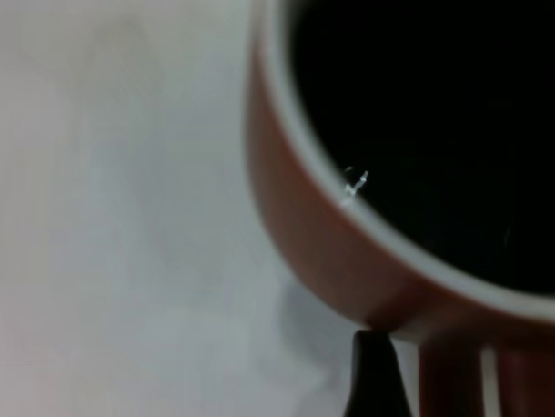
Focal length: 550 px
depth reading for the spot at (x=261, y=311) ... 17.6 centimeters
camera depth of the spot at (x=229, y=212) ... 18.2 centimeters
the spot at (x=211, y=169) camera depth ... 18.4 centimeters
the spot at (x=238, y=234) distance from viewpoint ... 18.1 centimeters
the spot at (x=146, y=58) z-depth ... 19.1 centimeters
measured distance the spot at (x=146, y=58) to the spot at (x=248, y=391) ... 11.6 centimeters
